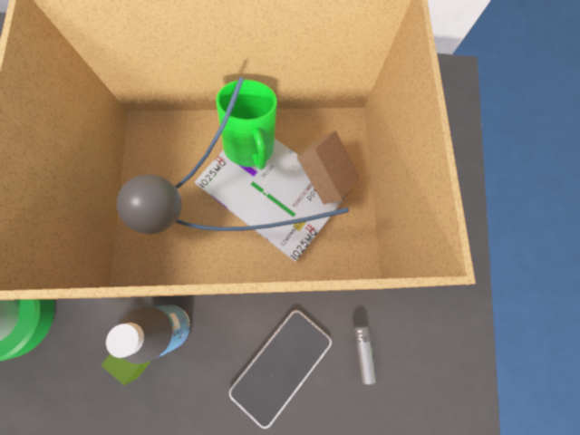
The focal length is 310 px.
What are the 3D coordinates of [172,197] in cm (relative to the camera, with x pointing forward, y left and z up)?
(37.6, 14.1, 2.4)

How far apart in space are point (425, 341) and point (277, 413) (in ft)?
0.736

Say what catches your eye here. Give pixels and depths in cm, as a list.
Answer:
- box (329, 168): 41.8 cm
- book (269, 198): 46.8 cm
- ball (149, 204): 35.7 cm

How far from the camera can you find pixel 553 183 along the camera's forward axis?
121.6 centimetres

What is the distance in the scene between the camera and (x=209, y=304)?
44.5cm

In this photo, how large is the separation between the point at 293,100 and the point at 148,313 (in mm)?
365

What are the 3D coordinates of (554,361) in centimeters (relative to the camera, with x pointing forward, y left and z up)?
(106.2, -89.7, -48.8)

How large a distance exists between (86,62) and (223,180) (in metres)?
0.227

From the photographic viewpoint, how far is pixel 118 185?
47.5cm

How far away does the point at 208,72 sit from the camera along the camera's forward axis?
16.89 inches

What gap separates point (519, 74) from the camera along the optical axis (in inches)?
52.40

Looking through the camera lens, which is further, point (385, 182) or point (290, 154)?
point (290, 154)

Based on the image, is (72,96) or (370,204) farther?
(370,204)

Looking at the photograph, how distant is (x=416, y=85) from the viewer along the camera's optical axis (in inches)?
12.74

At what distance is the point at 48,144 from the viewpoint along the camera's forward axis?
1.093 feet

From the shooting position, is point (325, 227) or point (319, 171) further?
point (325, 227)

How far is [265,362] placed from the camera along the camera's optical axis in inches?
16.59

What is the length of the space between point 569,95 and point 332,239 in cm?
149.6
